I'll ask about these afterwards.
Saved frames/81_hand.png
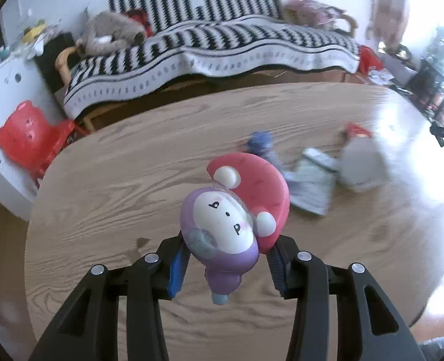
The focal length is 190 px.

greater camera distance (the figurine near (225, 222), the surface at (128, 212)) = The surface at (128, 212)
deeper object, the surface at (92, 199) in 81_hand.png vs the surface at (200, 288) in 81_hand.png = The surface at (92, 199) in 81_hand.png
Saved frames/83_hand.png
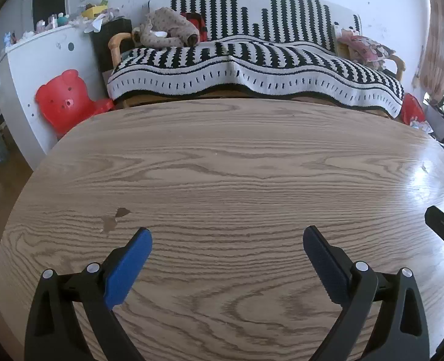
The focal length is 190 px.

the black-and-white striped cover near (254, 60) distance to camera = 65.6 cm
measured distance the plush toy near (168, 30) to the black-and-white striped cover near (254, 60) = 59.3 cm
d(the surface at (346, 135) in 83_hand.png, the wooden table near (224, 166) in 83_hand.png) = 23.3 cm
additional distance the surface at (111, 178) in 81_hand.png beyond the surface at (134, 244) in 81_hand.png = 6.2 cm
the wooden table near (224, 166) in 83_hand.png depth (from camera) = 23.4 cm
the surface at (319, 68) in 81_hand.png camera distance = 75.6 cm
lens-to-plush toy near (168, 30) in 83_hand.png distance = 78.8 cm
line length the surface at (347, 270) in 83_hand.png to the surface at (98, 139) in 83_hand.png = 39.1 cm
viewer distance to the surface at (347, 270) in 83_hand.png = 6.2 cm
